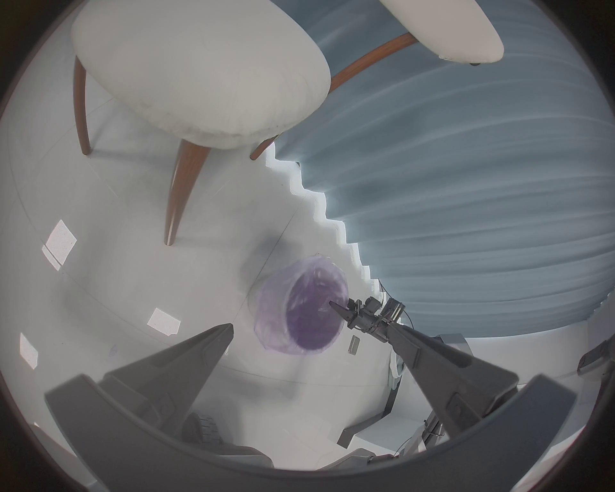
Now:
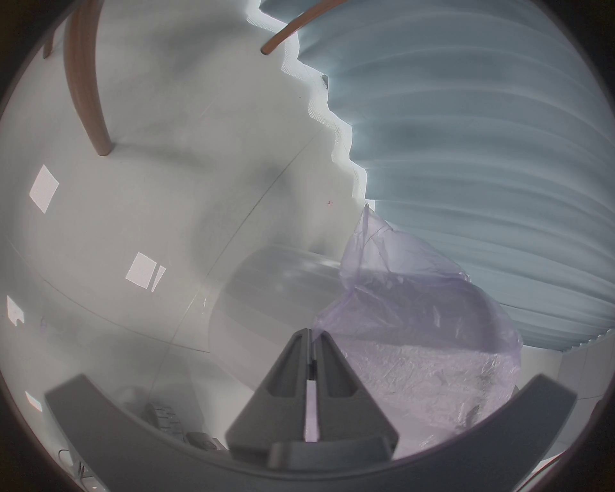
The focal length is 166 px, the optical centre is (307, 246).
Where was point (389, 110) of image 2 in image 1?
[345, 180]
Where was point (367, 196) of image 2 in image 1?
[348, 241]
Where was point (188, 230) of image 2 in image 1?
[223, 285]
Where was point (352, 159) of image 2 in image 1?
[328, 217]
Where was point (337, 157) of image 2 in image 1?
[317, 218]
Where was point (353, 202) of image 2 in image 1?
[337, 247]
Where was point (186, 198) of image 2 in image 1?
[220, 266]
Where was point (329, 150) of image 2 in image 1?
[311, 214]
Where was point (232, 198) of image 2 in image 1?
[248, 263]
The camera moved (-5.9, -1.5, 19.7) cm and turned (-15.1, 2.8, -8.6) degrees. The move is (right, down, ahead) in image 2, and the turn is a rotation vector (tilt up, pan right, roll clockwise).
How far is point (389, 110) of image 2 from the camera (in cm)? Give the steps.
In image 1: (345, 180)
Lens distortion: too large to triangulate
Estimated depth ≈ 37.0 cm
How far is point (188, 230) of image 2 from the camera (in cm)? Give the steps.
In image 1: (223, 285)
Lens distortion: too large to triangulate
Estimated depth ≈ 28.8 cm
